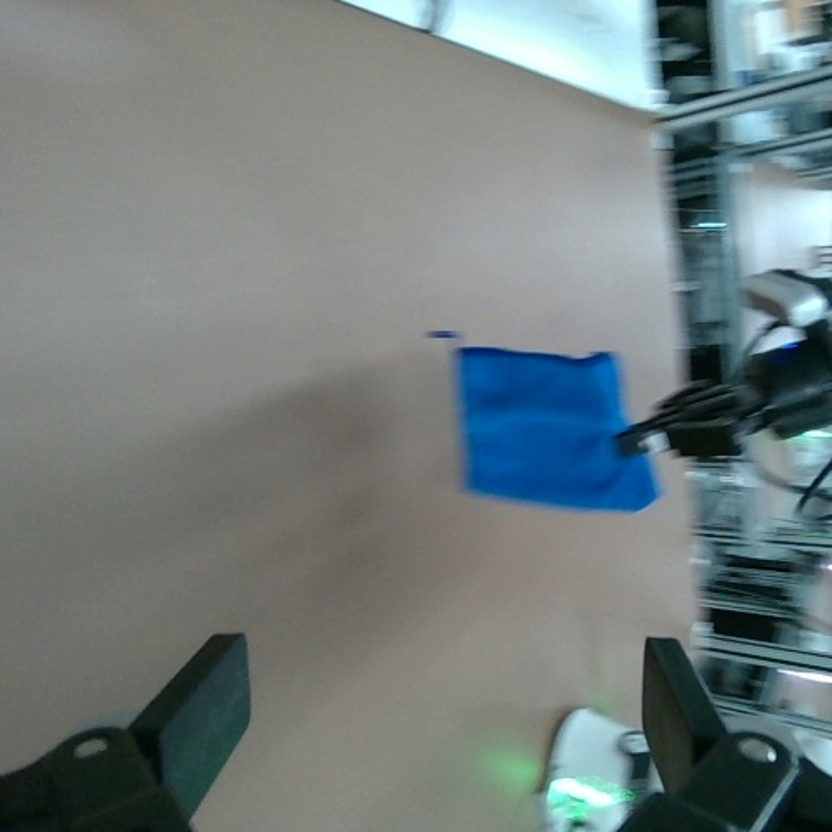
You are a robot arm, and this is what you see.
Operator: How far are the fingers' ends from the towel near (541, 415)? Measure in metres. Format: JSON
Robot: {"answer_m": 0.392}
